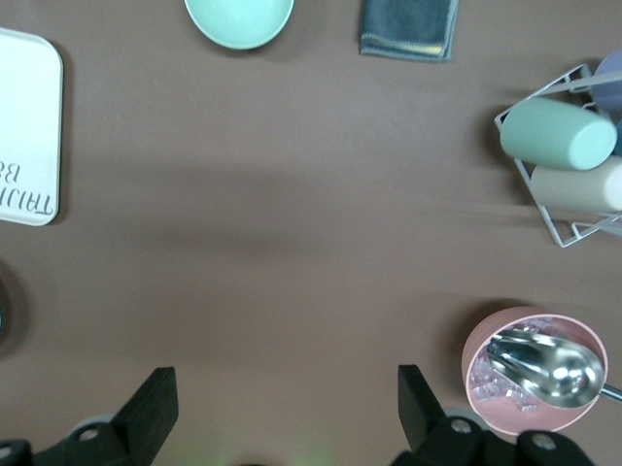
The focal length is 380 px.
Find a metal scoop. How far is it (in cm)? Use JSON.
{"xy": [544, 367], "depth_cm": 53.2}
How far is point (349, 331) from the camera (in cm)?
61.0
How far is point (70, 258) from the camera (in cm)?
58.5
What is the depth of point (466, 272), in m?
0.583
